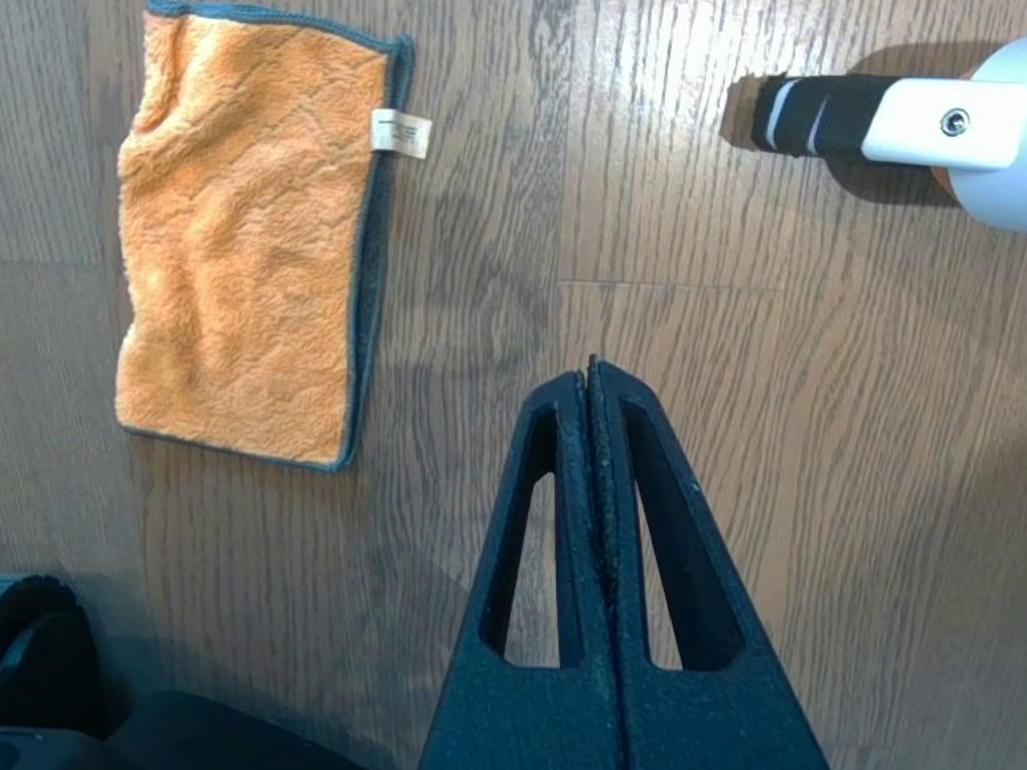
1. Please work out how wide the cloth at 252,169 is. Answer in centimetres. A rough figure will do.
14 centimetres
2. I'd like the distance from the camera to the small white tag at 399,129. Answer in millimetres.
434 millimetres
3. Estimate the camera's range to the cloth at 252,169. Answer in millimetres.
443 millimetres
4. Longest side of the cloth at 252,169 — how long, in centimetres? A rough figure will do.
24 centimetres
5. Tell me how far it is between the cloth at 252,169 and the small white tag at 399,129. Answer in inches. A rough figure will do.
3 inches
